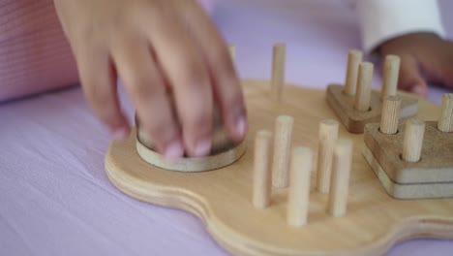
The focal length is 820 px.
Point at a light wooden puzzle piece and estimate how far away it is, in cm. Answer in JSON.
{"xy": [362, 95], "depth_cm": 51.6}
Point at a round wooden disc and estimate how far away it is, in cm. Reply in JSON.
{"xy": [191, 161], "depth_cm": 45.2}
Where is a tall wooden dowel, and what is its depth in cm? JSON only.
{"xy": [299, 186], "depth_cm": 40.1}
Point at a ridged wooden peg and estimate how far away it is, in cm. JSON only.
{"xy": [262, 170], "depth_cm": 41.4}
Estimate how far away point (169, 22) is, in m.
0.403
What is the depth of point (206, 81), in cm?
39.8
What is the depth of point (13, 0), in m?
0.527
